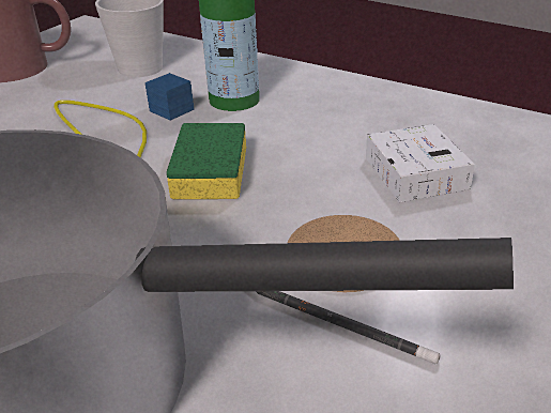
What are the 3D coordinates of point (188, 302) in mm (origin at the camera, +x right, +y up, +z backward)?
(-59, -66, -449)

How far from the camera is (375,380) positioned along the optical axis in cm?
38.4

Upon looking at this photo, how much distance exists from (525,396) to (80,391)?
9.76 inches

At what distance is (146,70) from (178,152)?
23.7cm

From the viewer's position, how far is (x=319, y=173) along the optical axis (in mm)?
581

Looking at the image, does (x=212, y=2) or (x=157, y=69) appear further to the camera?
(x=157, y=69)

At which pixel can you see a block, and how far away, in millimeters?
[169, 96], 662 millimeters

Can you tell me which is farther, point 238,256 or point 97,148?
point 97,148

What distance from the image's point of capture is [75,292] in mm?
456

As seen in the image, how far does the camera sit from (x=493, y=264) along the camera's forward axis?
25.5 cm

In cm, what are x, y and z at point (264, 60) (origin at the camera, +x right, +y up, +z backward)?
(-1.3, 18.1, -80.4)

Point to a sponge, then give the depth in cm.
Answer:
(208, 162), 55.0 cm

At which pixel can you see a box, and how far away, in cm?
[418,163], 54.0 cm

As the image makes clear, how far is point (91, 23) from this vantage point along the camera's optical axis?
3.030ft

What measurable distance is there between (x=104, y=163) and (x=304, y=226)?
0.552 ft

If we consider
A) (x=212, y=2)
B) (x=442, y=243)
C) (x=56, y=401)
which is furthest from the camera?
(x=212, y=2)

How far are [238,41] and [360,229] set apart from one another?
0.26m

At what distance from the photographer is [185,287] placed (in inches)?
11.97

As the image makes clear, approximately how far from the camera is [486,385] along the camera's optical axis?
376mm

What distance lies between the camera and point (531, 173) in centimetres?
57.1
